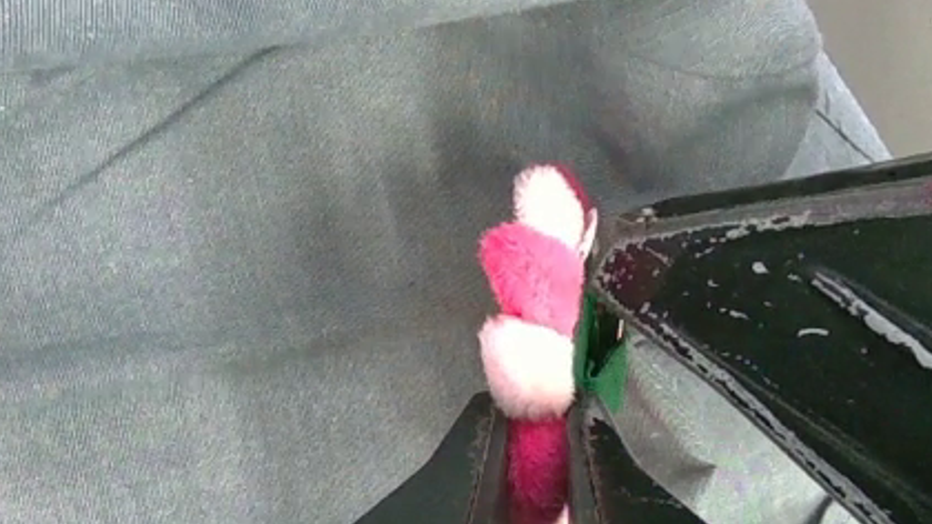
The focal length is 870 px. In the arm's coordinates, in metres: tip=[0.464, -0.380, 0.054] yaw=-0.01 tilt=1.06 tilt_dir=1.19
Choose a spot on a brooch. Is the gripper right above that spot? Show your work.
Brooch: pixel (533, 291)
Where the gripper would land: (470, 409)
Offset right in the picture: about -0.014 m, ignoring height (the point only appears right of the landing spot because of the viewpoint)
Offset up in the picture: about 0.019 m
Picture right, in the arm's axes = (cos(yaw), sin(yaw)) = (cos(-0.01), sin(-0.01)) = (1.000, -0.010)
Picture up, in the arm's axes = (-sin(yaw), cos(yaw)) = (0.010, 1.000)
Move = offset right * picture right + offset up * picture up = -0.014 * (1.000, -0.010) + 0.019 * (0.010, 1.000) = (-0.014, 0.019) m
Target = tip + move = (0.464, -0.380) + (-0.014, 0.019) = (0.450, -0.361) m
Length of the move = sqrt((-0.014)^2 + 0.019^2) = 0.024 m
Lined up (within 0.02 m)? 0.024 >= 0.02, so no
